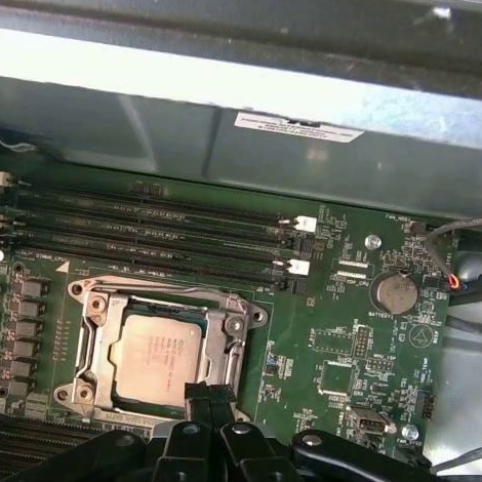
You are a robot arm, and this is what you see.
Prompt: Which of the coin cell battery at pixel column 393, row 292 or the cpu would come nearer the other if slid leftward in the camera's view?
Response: the coin cell battery

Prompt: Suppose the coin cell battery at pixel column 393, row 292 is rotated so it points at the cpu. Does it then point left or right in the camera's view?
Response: left

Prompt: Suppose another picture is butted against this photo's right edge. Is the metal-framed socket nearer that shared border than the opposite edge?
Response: no

